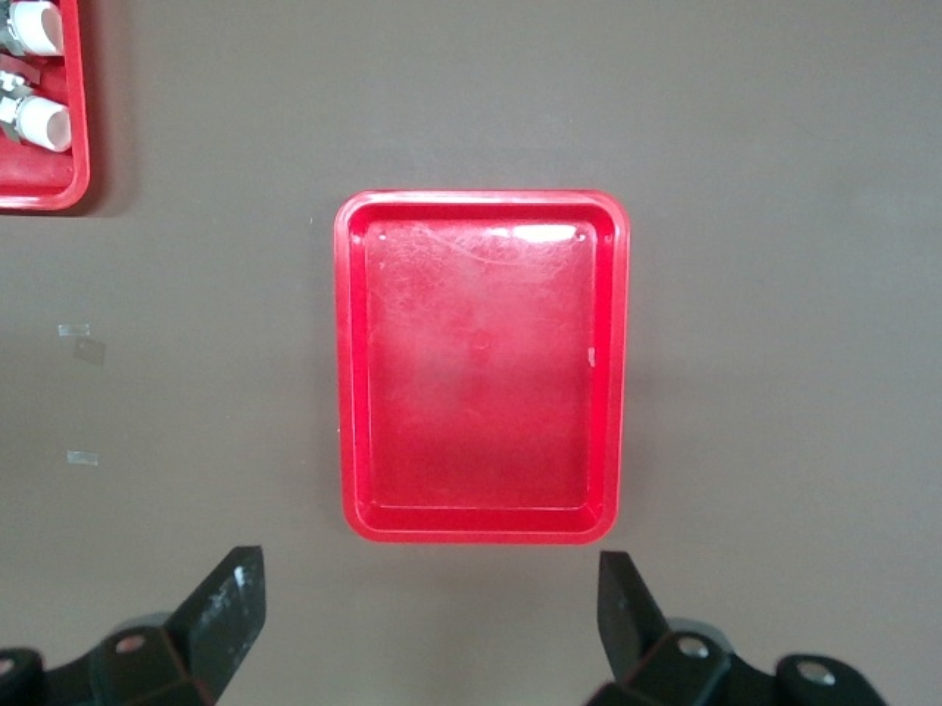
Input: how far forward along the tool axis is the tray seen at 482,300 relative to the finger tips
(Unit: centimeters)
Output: 39.5 centimetres
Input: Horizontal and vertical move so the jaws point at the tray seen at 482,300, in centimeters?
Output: right by 2.2 centimetres and up by 6.7 centimetres
